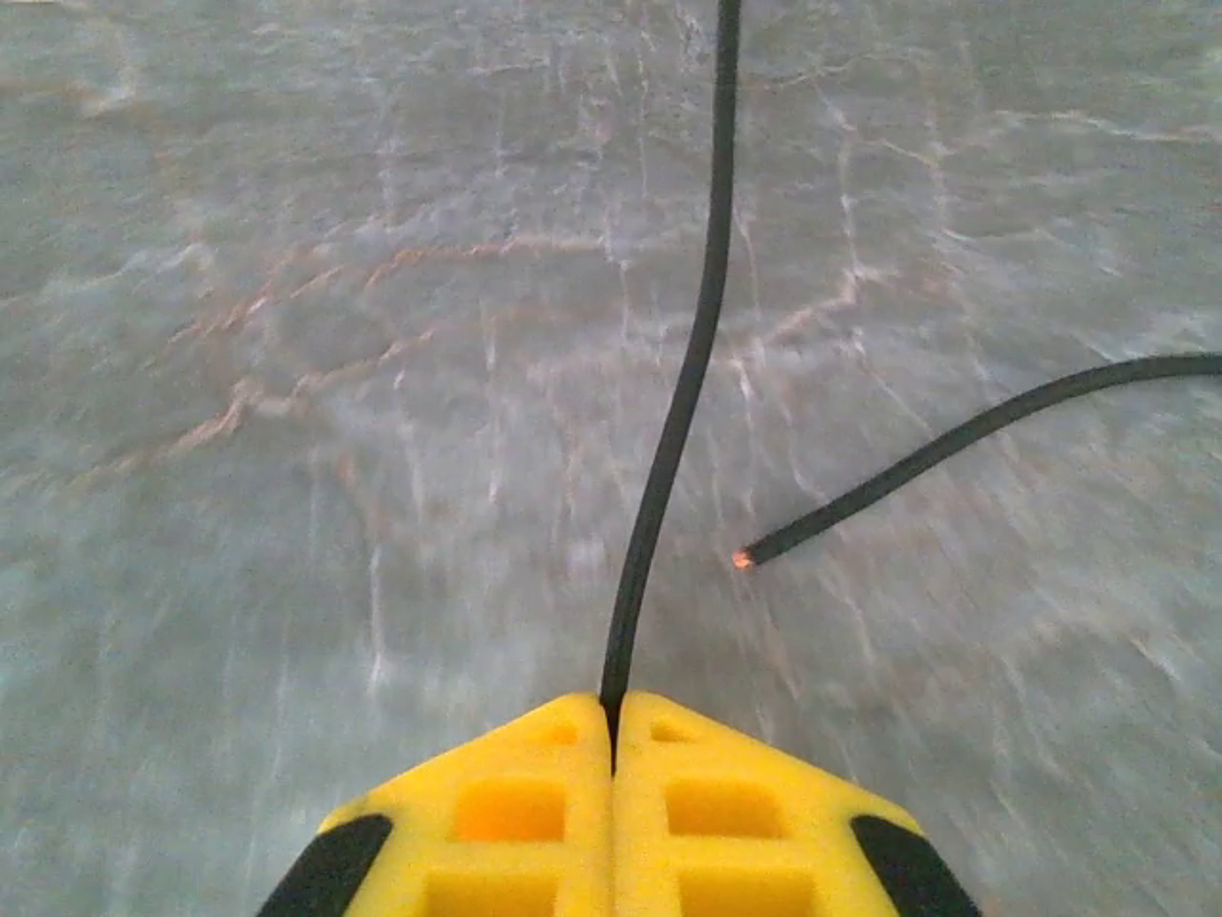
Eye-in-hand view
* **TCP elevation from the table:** 22 mm
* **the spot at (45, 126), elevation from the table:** 0 mm
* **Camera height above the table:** 118 mm
